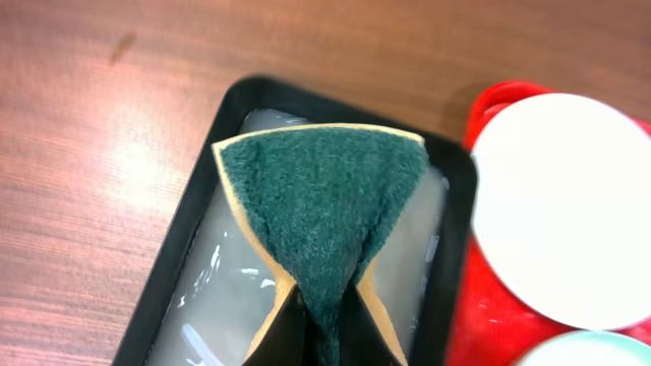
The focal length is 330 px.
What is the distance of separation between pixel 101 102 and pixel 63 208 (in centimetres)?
8.5

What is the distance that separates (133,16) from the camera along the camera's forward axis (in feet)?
0.89

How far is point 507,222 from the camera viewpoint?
266 millimetres

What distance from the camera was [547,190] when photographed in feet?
0.91

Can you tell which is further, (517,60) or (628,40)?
(628,40)

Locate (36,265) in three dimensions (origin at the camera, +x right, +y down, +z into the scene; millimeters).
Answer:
(-197, 56, 222)

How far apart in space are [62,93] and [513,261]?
1.229ft

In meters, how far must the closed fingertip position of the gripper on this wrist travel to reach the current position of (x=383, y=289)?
0.16

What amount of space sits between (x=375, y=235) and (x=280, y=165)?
32mm

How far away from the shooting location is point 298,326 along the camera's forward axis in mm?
69

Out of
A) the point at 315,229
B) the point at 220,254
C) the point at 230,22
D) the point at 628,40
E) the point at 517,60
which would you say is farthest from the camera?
the point at 628,40

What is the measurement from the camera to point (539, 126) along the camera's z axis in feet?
0.93

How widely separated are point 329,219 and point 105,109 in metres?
0.25

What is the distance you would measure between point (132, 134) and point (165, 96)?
0.04 metres

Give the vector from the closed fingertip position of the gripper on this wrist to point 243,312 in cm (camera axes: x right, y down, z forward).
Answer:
(-5.7, 5.6, 13.4)

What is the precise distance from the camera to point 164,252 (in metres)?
0.20

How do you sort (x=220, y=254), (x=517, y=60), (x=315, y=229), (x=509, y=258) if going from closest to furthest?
(x=315, y=229) → (x=220, y=254) → (x=509, y=258) → (x=517, y=60)

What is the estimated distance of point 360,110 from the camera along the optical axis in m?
0.23

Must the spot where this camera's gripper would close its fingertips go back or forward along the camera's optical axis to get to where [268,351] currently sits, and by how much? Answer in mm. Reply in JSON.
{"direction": "back", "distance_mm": 35}

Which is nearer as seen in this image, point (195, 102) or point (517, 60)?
point (195, 102)

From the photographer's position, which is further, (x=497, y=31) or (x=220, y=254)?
(x=497, y=31)

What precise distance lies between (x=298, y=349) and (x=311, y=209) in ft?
0.11

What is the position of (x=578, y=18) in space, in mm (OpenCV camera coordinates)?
(256, -167, 331)

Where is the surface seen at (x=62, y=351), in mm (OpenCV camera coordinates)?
(-172, 109, 214)

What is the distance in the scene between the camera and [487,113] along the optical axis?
0.942ft

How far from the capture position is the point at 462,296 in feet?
0.82

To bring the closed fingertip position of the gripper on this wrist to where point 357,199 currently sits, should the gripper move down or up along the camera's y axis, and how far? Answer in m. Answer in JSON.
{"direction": "up", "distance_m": 0.030}
